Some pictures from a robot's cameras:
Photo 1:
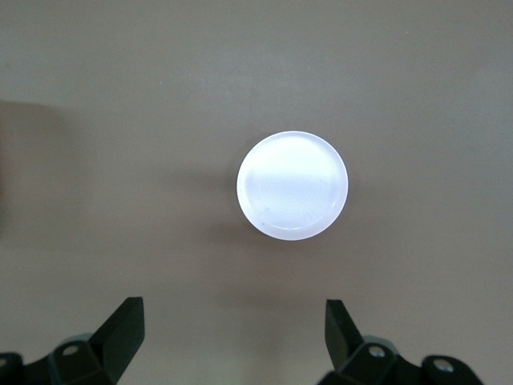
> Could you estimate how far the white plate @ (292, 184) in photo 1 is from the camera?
~528 millimetres
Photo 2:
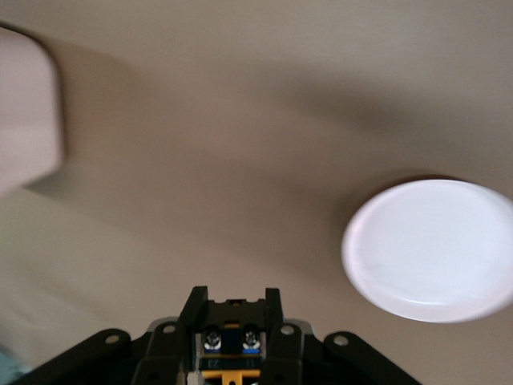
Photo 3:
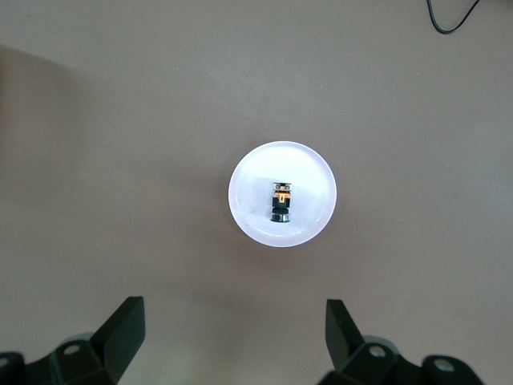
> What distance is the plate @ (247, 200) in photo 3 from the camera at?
~546 millimetres
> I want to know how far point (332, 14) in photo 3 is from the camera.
~492 millimetres
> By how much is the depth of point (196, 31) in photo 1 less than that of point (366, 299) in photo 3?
99 millimetres
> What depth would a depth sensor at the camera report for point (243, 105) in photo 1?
~506 millimetres
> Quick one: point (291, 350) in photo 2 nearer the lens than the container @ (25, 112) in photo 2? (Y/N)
Y
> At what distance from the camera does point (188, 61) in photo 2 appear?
~357 millimetres
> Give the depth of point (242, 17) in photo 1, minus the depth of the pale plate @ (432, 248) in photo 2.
128 millimetres
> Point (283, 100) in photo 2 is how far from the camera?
~342 millimetres
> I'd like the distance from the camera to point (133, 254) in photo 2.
~505 millimetres
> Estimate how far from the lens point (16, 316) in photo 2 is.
~694 millimetres
